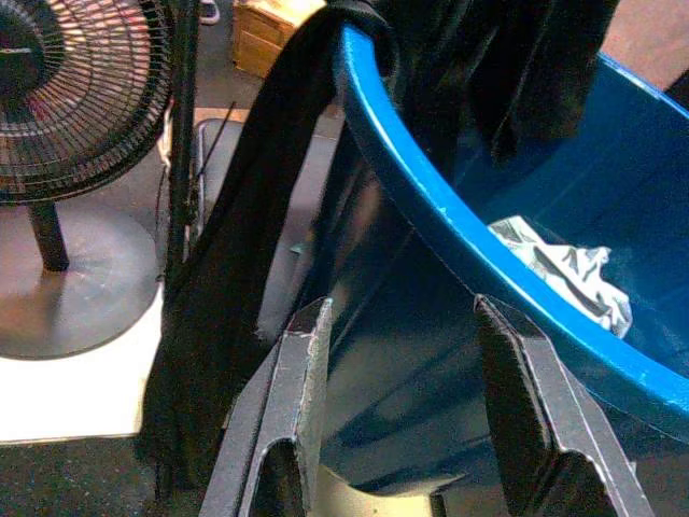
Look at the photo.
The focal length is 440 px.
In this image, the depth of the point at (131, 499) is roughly 61.5 cm.
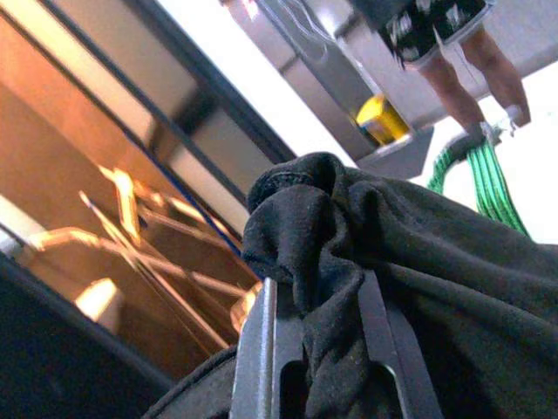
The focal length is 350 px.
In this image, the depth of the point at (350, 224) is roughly 9.3 cm.
